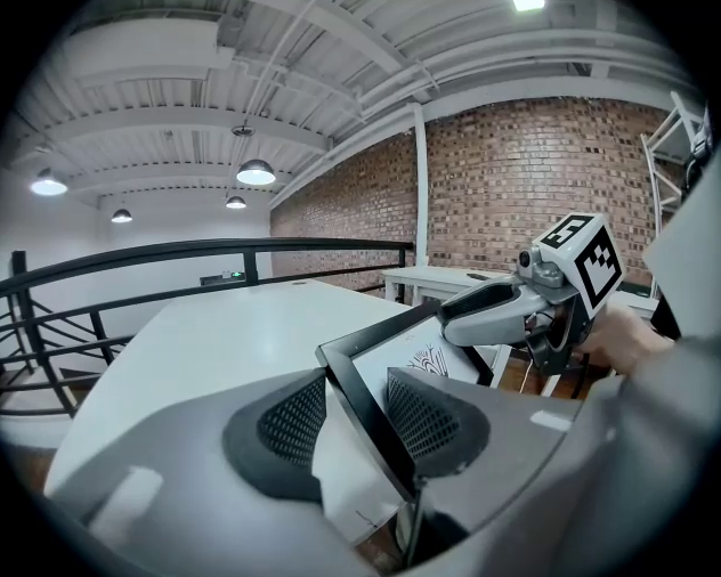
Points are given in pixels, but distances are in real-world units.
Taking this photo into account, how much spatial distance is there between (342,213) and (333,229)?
1.120ft

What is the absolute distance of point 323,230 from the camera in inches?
122.40

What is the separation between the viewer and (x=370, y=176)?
215.6cm

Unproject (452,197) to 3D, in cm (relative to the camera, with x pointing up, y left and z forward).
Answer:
(88.7, -89.9, 145.2)

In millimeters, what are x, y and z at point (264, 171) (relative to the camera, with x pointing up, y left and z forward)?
(1442, 1190, 1715)

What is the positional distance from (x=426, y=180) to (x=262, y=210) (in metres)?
5.58

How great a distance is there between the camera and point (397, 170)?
1.84 meters

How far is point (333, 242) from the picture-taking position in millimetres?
1117

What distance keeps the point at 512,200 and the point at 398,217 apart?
1219 mm

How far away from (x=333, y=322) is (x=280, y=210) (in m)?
5.47

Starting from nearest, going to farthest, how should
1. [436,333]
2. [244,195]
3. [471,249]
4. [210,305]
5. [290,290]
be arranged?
[436,333] < [210,305] < [290,290] < [471,249] < [244,195]

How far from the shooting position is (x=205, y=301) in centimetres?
46.1

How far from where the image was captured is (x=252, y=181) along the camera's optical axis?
76.88 inches

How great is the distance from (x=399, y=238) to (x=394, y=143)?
4.214 feet

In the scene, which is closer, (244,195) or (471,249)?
(471,249)

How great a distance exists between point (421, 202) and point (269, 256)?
18.285ft

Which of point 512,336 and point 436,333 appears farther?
point 436,333

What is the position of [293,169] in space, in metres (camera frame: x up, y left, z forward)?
(3.057, 1.712, 3.725)

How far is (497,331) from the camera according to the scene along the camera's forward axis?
0.400ft

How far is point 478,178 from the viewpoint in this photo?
1.24 metres

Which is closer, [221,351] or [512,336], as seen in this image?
[512,336]

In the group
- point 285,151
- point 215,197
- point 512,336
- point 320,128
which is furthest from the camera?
point 215,197

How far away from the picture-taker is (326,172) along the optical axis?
282.6cm
